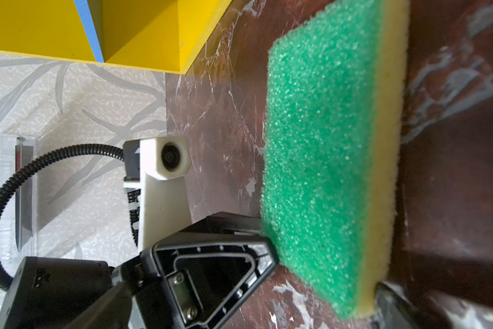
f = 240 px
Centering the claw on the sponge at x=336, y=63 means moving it 3.4 cm to the right and 7.7 cm up.
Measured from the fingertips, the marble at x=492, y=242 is 8.2 cm away.
